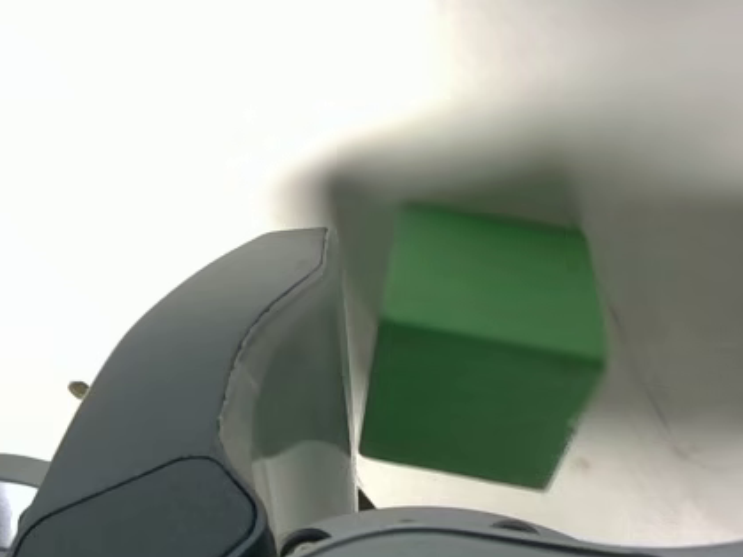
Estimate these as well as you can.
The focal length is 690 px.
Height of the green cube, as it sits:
45 mm.
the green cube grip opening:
38 mm.
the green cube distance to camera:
116 mm.
